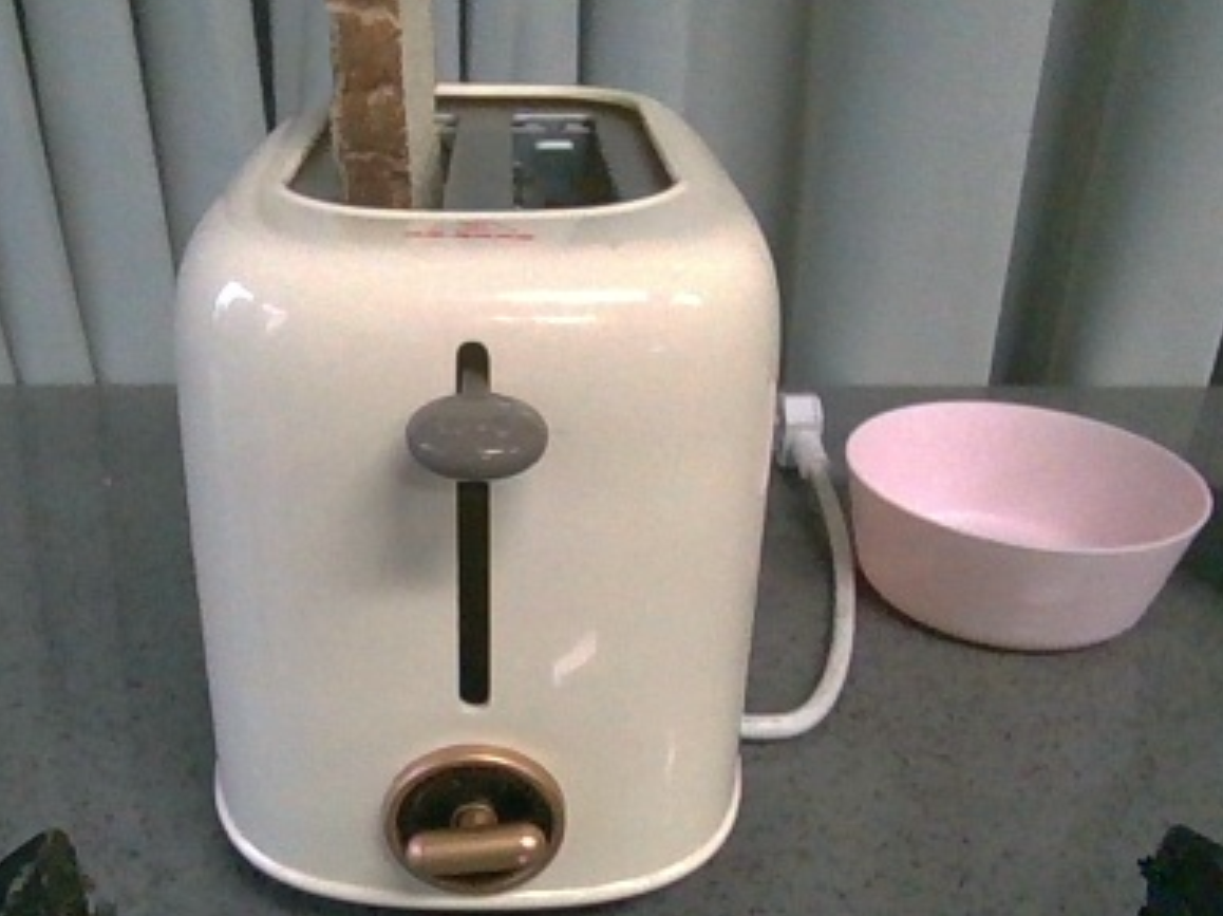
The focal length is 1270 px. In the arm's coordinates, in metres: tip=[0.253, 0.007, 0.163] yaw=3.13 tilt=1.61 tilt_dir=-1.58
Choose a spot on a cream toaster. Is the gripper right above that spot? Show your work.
Cream toaster: pixel (476, 505)
Spot straight below the gripper: below the picture
Offset right in the picture ≈ -0.010 m
Offset up in the picture ≈ 0.133 m
Picture right, in the arm's axes = (cos(yaw), sin(yaw)) = (cos(3.13), sin(3.13)) = (-1.000, 0.012)
Picture up, in the arm's axes = (-sin(yaw), cos(yaw)) = (-0.012, -1.000)
Move = offset right × picture right + offset up × picture up = -0.010 × (-1.000, 0.012) + 0.133 × (-0.012, -1.000) = (0.008, -0.133) m
Goal = tip + move = (0.253, 0.007) + (0.008, -0.133) = (0.261, -0.126) m
Length of the move = √(0.008² + (-0.133)²) = 0.133 m
Lined up (within 0.02 m)? 0.133 ≥ 0.02, so no
